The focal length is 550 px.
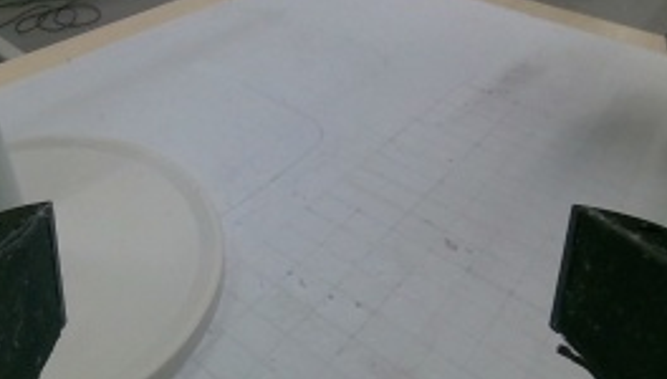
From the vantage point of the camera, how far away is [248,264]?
288 mm

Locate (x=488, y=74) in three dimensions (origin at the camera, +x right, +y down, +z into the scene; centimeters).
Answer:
(13.0, -9.9, 49.6)

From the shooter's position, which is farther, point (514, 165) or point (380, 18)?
point (380, 18)

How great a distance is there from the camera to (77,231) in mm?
273

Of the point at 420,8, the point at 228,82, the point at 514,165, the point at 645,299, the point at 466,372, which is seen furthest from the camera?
the point at 420,8

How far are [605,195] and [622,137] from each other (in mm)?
83

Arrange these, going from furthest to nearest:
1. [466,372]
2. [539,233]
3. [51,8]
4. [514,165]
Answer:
[51,8] > [514,165] > [539,233] > [466,372]

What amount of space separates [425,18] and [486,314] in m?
0.378

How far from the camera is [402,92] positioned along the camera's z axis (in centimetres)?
45.5

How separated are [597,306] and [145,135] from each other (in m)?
0.328

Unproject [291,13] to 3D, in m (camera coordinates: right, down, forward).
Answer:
(-0.044, -0.177, 0.555)

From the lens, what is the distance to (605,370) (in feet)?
0.289

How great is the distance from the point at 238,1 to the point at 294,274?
380 mm

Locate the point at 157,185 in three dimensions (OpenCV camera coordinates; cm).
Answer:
(-10.3, -0.2, 31.0)

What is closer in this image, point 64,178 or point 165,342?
point 165,342

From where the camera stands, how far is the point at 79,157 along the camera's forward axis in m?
0.320

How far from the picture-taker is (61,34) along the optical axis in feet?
5.971

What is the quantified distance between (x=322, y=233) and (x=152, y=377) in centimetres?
12.9

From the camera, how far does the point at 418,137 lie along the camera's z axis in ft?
1.326

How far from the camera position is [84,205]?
0.946ft

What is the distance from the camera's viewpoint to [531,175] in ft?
1.268

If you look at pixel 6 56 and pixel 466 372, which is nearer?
pixel 466 372

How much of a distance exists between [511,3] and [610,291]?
2.150 ft
